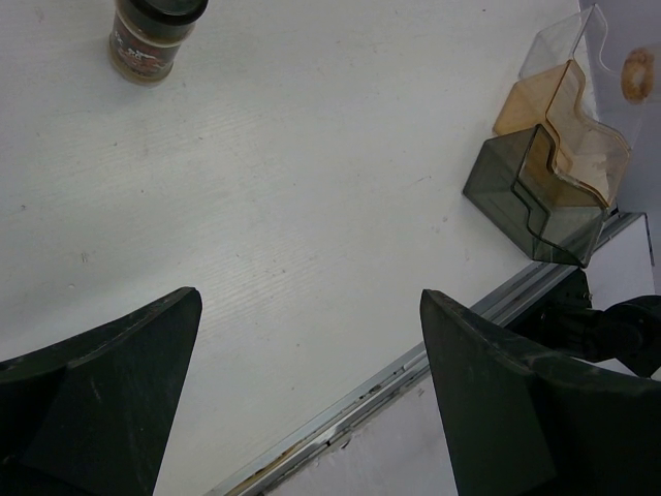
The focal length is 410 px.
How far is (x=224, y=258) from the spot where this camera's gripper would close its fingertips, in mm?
177

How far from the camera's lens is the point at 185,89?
291 mm

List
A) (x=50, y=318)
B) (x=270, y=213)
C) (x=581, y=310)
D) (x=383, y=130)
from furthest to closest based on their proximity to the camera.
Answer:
(x=581, y=310)
(x=383, y=130)
(x=270, y=213)
(x=50, y=318)

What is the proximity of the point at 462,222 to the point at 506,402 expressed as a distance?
1.255 ft

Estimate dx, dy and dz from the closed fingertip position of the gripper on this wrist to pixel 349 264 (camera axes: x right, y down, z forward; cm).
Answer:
(3.0, -0.6, 22.0)

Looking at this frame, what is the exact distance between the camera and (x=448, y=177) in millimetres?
426

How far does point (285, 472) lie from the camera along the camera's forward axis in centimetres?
34.9

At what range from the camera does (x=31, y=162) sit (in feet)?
0.814

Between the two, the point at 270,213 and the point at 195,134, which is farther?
the point at 270,213

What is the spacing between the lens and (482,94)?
17.59 inches

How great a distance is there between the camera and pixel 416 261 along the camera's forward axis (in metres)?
0.410

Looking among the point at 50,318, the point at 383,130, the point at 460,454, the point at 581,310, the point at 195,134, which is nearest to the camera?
the point at 460,454

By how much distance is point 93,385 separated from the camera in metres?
0.083

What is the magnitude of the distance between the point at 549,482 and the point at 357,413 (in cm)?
33.6

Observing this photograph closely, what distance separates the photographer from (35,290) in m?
0.253

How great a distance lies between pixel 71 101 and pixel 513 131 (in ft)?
1.326

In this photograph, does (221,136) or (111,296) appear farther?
(221,136)

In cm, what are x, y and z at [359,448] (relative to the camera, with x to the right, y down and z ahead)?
(3.5, 18.7, 38.4)

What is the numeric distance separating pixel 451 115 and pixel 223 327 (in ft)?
1.027

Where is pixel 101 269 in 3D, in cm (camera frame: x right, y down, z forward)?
(-14.8, 1.2, 27.0)

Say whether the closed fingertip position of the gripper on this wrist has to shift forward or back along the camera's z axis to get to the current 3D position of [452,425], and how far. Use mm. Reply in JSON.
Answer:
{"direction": "back", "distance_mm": 36}

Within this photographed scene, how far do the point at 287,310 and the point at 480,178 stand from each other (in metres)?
0.248

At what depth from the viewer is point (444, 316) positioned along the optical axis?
12.1cm

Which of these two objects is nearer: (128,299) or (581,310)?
(128,299)

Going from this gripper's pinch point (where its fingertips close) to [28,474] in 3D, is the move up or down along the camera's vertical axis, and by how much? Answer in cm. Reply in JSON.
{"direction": "down", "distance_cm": 2.1}

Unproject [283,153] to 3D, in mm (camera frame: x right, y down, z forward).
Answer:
(-32, -80, 332)

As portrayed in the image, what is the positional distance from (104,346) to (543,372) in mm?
90
